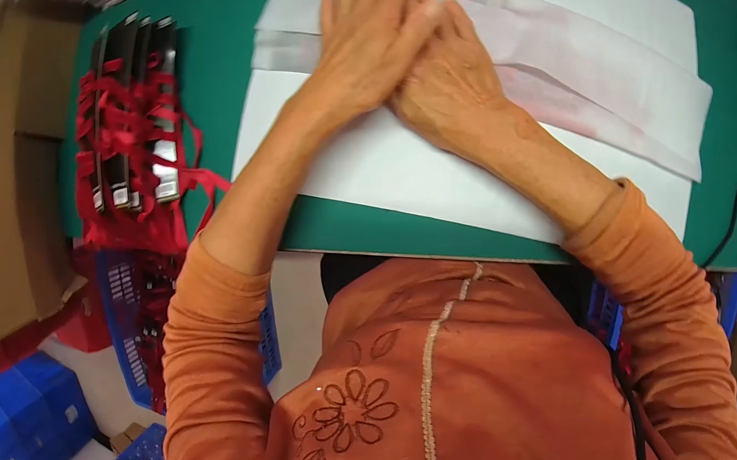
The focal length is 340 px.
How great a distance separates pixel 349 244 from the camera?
30.1 centimetres

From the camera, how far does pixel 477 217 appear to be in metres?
0.271

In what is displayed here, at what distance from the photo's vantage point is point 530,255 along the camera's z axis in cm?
27.2

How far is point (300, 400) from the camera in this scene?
8.22 inches

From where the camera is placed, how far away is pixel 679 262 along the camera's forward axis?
0.550 ft

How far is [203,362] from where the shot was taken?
20.8cm

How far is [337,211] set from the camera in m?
0.300

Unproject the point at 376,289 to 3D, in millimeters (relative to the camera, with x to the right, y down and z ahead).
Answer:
(9, 67, 384)

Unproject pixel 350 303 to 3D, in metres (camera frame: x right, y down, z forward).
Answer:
(-0.022, 0.085, 0.394)

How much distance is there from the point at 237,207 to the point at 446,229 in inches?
6.57

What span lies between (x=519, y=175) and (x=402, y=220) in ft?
0.349

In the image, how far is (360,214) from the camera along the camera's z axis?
296mm

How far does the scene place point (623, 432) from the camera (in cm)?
12.3

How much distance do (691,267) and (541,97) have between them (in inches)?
7.28

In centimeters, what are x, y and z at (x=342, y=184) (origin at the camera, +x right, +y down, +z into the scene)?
(-2.3, -4.0, 29.6)
